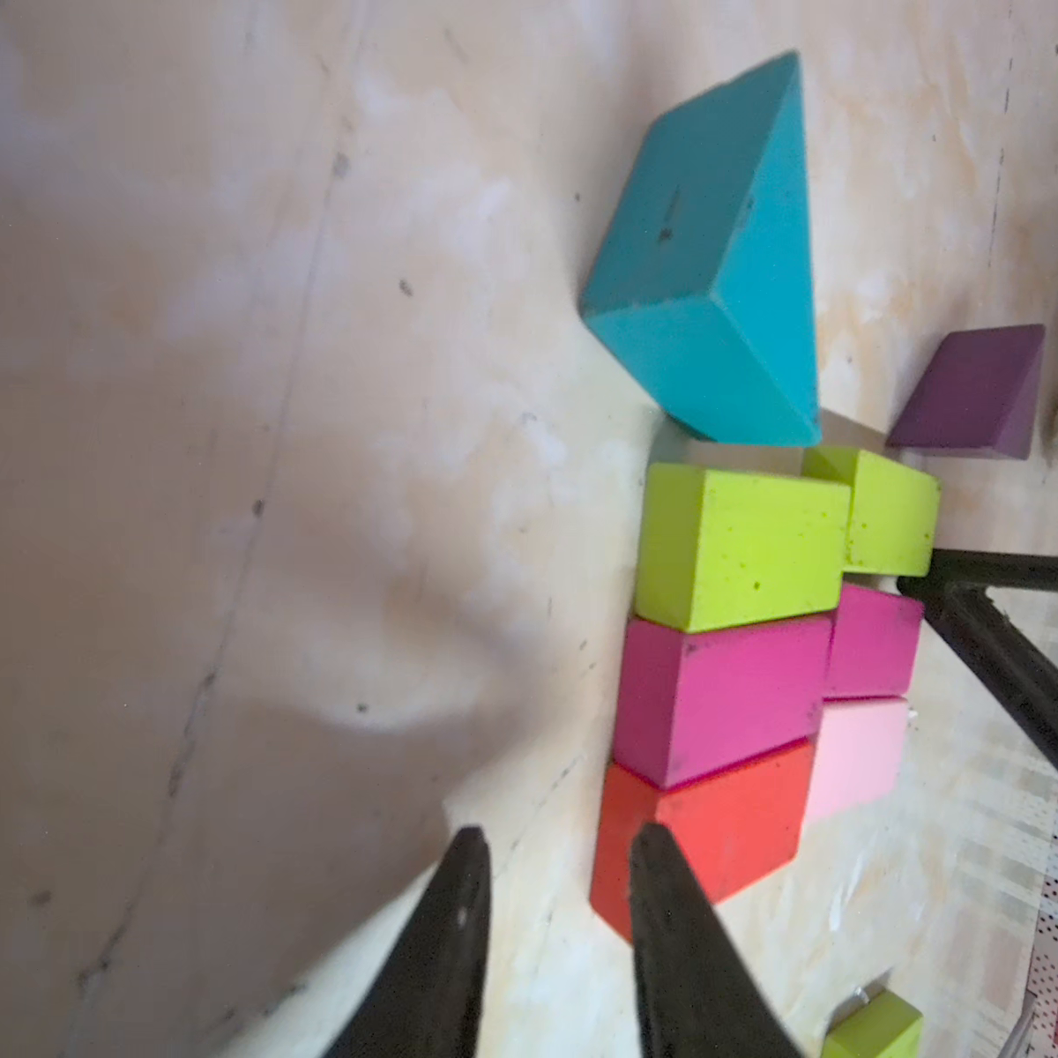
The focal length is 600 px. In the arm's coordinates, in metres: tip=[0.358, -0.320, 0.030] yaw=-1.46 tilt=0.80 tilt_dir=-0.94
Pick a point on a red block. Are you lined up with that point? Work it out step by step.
Red block: pixel (733, 813)
Spot straight below the gripper: (500, 817)
Gap right in the image ≈ 0.050 m
Gap up in the image ≈ -0.012 m
Image right, in the arm's axes = (cos(yaw), sin(yaw)) = (cos(-1.46), sin(-1.46)) = (0.111, -0.994)
Image up, in the arm's axes = (-sin(yaw), cos(yaw)) = (0.994, 0.111)
Move = gap right × image right + gap up × image up = 0.050 × (0.111, -0.994) + (-0.012) × (0.994, 0.111) = (-0.006, -0.051) m
New position = tip + move = (0.358, -0.320) + (-0.006, -0.051) = (0.352, -0.371) m
Distance to move = √((-0.006)² + (-0.051)²) = 0.051 m
Lined up (within 0.02 m)? 0.051 ≥ 0.02, so no
